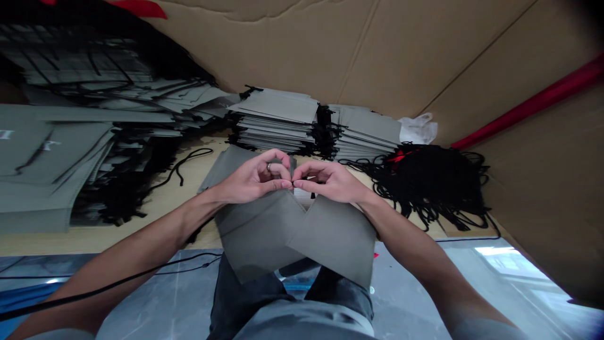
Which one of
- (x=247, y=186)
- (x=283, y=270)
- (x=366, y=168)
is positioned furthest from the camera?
(x=283, y=270)

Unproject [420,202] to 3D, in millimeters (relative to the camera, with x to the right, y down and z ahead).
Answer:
(313, 108, 385)

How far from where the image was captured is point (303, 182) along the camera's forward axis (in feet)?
0.773

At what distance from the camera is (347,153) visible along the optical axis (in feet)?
1.438

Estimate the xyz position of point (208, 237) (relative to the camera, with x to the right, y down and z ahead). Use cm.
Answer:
(-16.9, 16.4, 27.3)

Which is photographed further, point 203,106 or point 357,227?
point 203,106

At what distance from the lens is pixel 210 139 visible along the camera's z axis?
0.461m

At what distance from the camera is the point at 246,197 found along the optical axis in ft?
0.694

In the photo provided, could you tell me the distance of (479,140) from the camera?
0.398 m

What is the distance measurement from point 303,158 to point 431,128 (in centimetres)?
49.0

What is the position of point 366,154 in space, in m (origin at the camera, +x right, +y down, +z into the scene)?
(0.199, -0.069, 0.449)

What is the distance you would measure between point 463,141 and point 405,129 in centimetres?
18.6

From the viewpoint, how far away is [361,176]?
0.434m

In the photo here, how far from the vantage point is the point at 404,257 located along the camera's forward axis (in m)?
0.267

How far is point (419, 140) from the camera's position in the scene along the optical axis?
564 millimetres

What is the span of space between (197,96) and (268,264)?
0.495 meters

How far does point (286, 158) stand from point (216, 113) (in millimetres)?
308

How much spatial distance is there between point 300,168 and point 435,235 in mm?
380

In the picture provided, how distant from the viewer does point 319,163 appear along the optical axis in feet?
0.785

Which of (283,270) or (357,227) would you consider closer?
(357,227)

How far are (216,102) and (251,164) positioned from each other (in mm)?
372

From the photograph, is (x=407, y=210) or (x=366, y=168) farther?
(x=366, y=168)

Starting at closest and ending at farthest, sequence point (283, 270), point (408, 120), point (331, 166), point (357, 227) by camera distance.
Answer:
1. point (331, 166)
2. point (357, 227)
3. point (408, 120)
4. point (283, 270)
